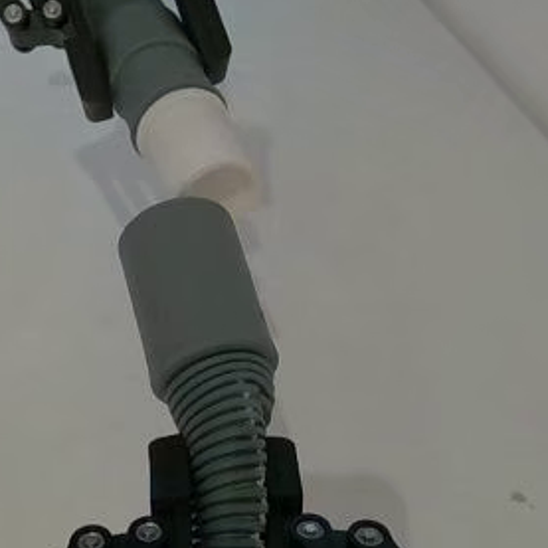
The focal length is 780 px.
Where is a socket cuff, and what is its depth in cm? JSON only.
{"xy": [192, 301], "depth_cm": 17.0}
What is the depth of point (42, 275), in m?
0.347
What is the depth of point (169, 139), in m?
0.182
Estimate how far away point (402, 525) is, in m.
0.310
